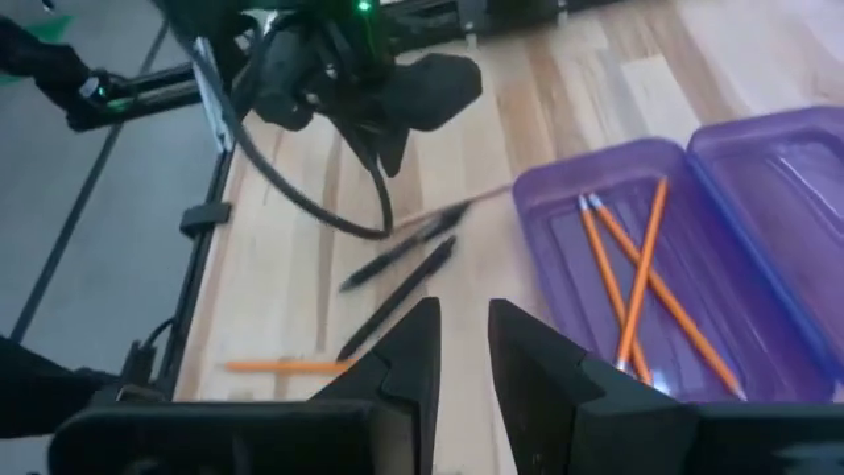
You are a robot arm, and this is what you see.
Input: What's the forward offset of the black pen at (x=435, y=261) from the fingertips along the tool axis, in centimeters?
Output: 24.8 centimeters from the fingertips.
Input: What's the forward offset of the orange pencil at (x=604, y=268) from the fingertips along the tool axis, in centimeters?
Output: 21.0 centimeters from the fingertips.
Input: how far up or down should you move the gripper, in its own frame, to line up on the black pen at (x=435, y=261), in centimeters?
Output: It's 9.4 centimeters down in the gripper's frame.
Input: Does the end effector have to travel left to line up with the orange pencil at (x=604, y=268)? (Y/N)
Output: N.
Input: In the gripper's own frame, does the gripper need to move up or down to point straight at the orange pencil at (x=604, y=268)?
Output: Move the gripper down.
